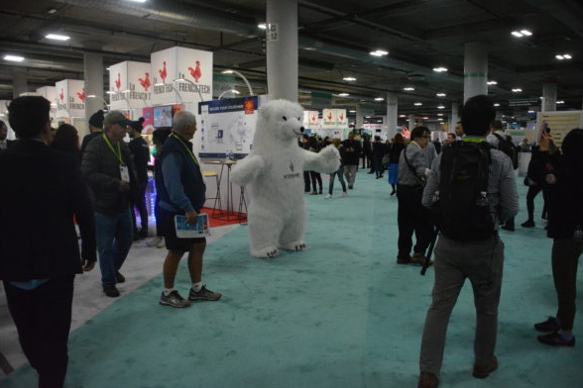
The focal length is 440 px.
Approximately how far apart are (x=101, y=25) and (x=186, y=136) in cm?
1013

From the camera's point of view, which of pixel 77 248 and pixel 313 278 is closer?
pixel 77 248

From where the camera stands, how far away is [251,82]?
22222mm

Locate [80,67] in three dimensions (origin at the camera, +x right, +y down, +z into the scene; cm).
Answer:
(-799, -479, 1668)

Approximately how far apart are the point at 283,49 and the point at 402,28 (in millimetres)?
5807

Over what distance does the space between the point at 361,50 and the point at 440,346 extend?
41.1 feet

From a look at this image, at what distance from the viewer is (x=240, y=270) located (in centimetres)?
472

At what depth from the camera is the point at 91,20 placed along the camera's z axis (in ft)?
37.8

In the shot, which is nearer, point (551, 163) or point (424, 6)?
point (551, 163)

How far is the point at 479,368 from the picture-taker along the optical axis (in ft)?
8.27

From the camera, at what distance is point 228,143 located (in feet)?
27.2

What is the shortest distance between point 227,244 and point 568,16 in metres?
8.87

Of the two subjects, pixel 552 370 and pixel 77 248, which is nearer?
pixel 77 248

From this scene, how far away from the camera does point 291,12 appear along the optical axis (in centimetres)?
796

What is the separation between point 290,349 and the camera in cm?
292

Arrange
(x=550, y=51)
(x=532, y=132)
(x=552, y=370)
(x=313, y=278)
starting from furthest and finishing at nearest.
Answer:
(x=532, y=132) > (x=550, y=51) > (x=313, y=278) > (x=552, y=370)

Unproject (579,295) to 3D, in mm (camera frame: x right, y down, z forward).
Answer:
(2553, 901, 3902)

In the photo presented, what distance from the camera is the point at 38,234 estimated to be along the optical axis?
194 centimetres

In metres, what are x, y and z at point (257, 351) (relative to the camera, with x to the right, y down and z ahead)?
(-0.22, 1.04, 2.89)

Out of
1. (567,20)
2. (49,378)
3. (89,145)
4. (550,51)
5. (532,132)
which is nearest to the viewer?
(49,378)

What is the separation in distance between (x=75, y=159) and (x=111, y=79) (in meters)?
11.5

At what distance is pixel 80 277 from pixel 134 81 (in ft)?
28.0

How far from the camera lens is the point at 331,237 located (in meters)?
6.33
